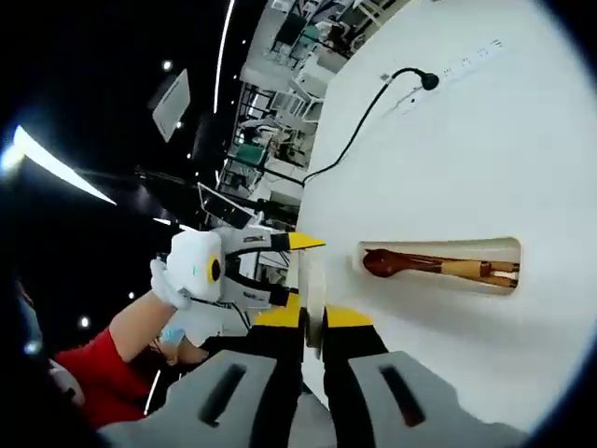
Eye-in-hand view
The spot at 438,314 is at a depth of 6.4 inches.
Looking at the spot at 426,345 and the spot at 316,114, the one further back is the spot at 316,114.
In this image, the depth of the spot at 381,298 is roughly 10.0 inches.
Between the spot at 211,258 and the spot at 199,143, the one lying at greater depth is the spot at 199,143.
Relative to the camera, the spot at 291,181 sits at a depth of 82.5 inches.
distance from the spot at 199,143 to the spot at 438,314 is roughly 89.5 inches
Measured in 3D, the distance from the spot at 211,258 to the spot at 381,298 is 9.0 inches.
